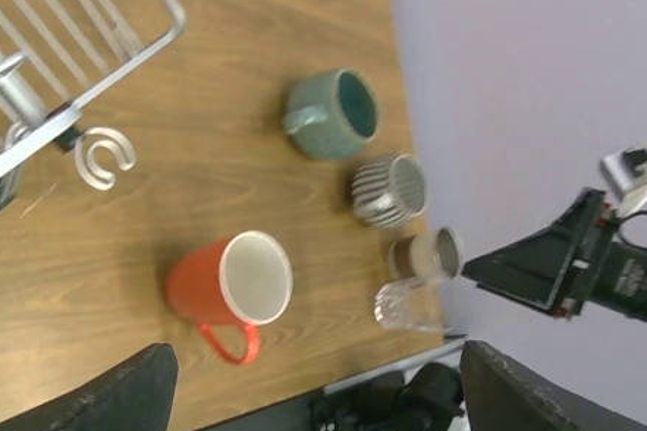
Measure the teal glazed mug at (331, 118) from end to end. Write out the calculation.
True size: about 10.2 cm
Edge pixels: (317, 76), (344, 158)
Apparent size = sqrt((344 - 317)^2 + (158 - 76)^2) = 86 px
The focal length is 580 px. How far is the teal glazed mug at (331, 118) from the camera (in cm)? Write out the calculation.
Distance = focal length * true size / apparent size = 580 * 10.2 / 86 = 68.8 cm
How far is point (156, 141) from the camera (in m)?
0.568
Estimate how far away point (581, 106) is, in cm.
84.2
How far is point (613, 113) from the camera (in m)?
0.815
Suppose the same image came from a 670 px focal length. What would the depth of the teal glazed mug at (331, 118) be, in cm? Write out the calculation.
Distance = focal length * true size / apparent size = 670 * 10.2 / 86 = 79.5 cm
